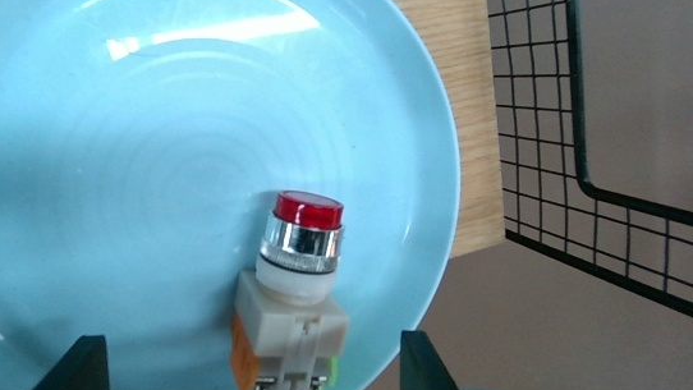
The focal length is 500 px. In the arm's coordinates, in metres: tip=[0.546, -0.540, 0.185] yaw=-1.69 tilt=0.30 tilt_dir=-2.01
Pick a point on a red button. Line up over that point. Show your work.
Red button: pixel (295, 306)
Spot straight below the gripper: (256, 343)
Error right in the picture ~ 0.014 m
Error up in the picture ~ 0.011 m
Picture right, in the arm's axes = (cos(yaw), sin(yaw)) = (cos(-1.69), sin(-1.69)) = (-0.119, -0.993)
Picture up, in the arm's axes = (-sin(yaw), cos(yaw)) = (0.993, -0.119)
Move = error right * picture right + error up * picture up = 0.014 * (-0.119, -0.993) + 0.011 * (0.993, -0.119) = (0.009, -0.015) m
Goal = tip + move = (0.546, -0.540) + (0.009, -0.015) = (0.555, -0.555) m
Length of the move = sqrt(0.009**2 + (-0.015)**2) = 0.017 m
Lined up already (within 0.02 m)? 0.017 < 0.02, so yes
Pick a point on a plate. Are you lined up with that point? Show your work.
Plate: pixel (131, 164)
Spot straight below the gripper: (256, 343)
Error right in the picture ~ -0.036 m
Error up in the picture ~ 0.059 m
Picture right, in the arm's axes = (cos(yaw), sin(yaw)) = (cos(-1.69), sin(-1.69)) = (-0.119, -0.993)
Picture up, in the arm's axes = (-sin(yaw), cos(yaw)) = (0.993, -0.119)
Move = error right * picture right + error up * picture up = -0.036 * (-0.119, -0.993) + 0.059 * (0.993, -0.119) = (0.063, 0.029) m
Goal = tip + move = (0.546, -0.540) + (0.063, 0.029) = (0.609, -0.511) m
Length of the move = sqrt(0.063**2 + 0.029**2) = 0.069 m
Lined up (within 0.02 m)? 0.069 >= 0.02, so no
